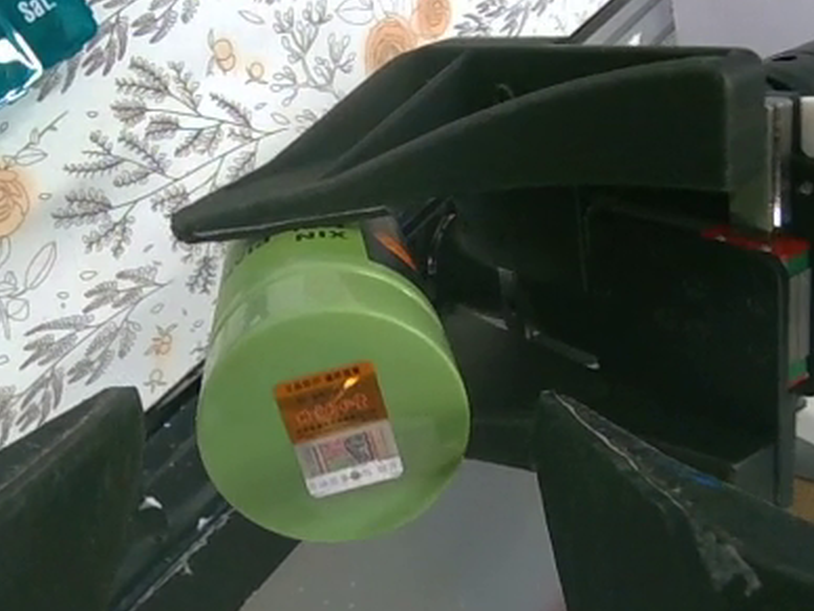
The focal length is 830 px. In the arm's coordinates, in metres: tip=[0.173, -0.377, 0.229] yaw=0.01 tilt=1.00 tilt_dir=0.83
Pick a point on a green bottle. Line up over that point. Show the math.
Green bottle: pixel (334, 399)
Going straight down, the gripper lands at: (336, 411)
Gap right in the picture ~ -0.003 m
Gap up in the picture ~ 0.003 m
Picture right, in the arm's axes = (cos(yaw), sin(yaw)) = (cos(0.01), sin(0.01)) = (1.000, 0.010)
Picture up, in the arm's axes = (-sin(yaw), cos(yaw)) = (-0.010, 1.000)
Move = gap right * picture right + gap up * picture up = -0.003 * (1.000, 0.010) + 0.003 * (-0.010, 1.000) = (-0.003, 0.003) m
New position = tip + move = (0.173, -0.377) + (-0.003, 0.003) = (0.170, -0.374) m
Length of the move = sqrt((-0.003)**2 + 0.003**2) = 0.004 m
Lined up to begin with (within 0.02 m)? 0.004 < 0.02, so yes
